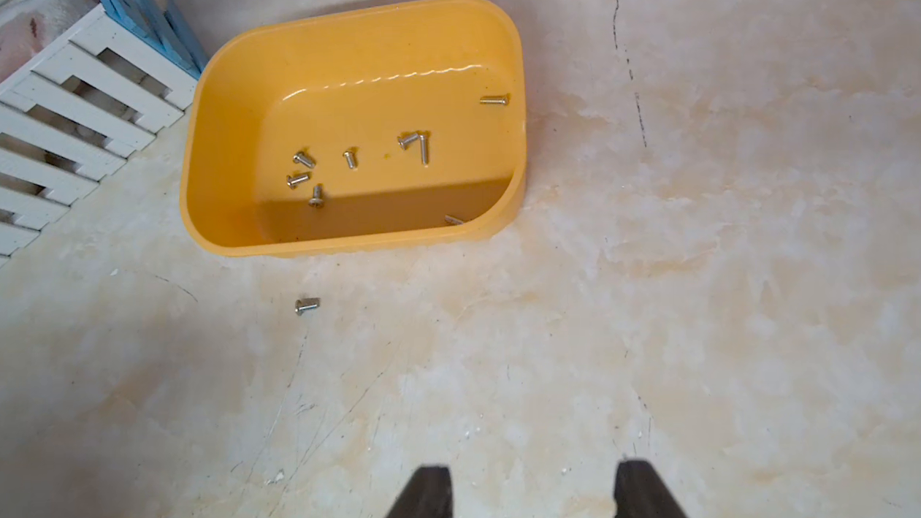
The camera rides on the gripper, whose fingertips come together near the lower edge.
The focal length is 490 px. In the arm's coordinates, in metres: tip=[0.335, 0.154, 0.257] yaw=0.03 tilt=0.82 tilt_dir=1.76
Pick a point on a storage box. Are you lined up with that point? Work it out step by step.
Storage box: pixel (221, 157)
Spot straight below the gripper: (587, 439)
Gap right in the picture ~ -0.269 m
Gap up in the picture ~ 0.184 m
Picture right, in the arm's axes = (cos(yaw), sin(yaw)) = (cos(0.03), sin(0.03)) = (1.000, 0.030)
Picture up, in the arm's axes = (-sin(yaw), cos(yaw)) = (-0.030, 1.000)
Move = gap right * picture right + gap up * picture up = -0.269 * (1.000, 0.030) + 0.184 * (-0.030, 1.000) = (-0.275, 0.176) m
Target = tip + move = (0.335, 0.154) + (-0.275, 0.176) = (0.060, 0.330) m
Length of the move = sqrt((-0.275)**2 + 0.176**2) = 0.326 m
Lined up (within 0.02 m)? 0.326 >= 0.02, so no
